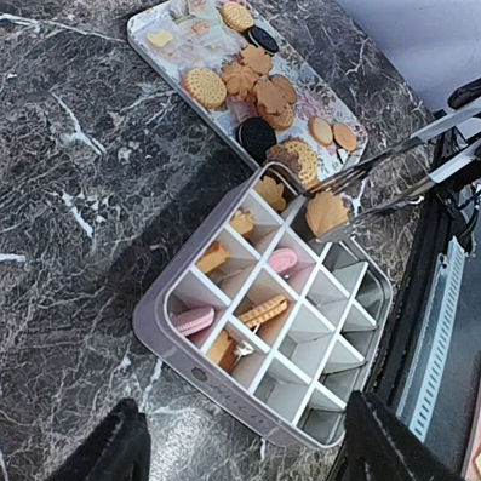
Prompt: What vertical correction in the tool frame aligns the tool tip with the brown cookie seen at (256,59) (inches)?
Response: 1.6 in up.

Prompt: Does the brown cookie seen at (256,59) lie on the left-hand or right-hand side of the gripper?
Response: Right.

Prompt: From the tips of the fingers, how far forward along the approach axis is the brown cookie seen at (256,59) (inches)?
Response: About 17.0 in.

